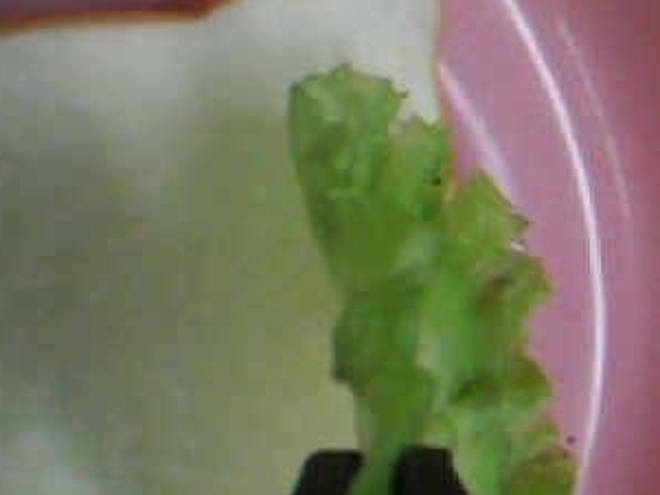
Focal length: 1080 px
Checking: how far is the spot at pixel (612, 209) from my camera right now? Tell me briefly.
About 0.191 m from the camera.

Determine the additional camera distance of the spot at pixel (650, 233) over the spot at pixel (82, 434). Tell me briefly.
Around 0.055 m deeper.

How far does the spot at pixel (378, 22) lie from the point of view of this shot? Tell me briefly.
0.153 m.

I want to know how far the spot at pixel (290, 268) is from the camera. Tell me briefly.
0.147 m from the camera.

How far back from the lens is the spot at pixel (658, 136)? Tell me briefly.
About 0.183 m from the camera.

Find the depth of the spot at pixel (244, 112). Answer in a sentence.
It's 0.143 m away.

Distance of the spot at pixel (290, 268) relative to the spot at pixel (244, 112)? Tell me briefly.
0.022 m or so.

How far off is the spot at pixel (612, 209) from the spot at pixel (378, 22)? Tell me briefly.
Just about 0.063 m.

